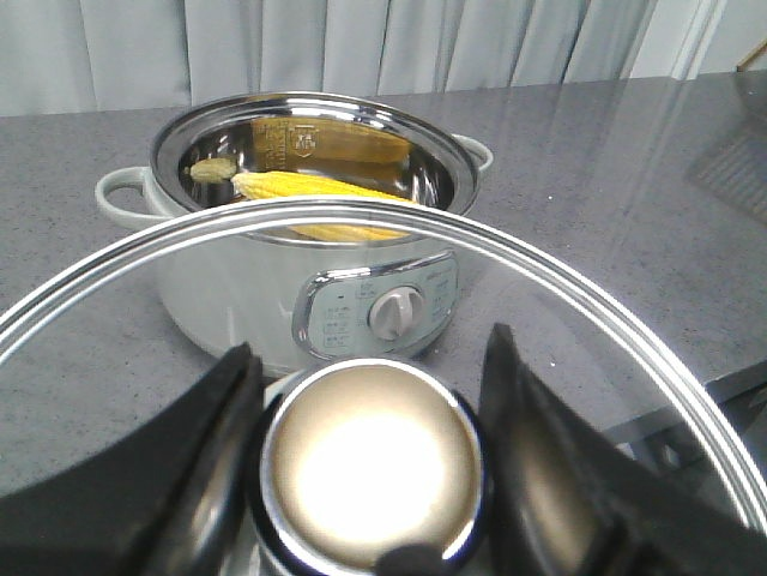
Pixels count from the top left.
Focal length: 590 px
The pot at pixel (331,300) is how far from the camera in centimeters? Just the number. 35.6
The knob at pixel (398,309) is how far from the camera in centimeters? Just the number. 36.9
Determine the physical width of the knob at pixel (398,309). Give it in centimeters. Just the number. 4.0
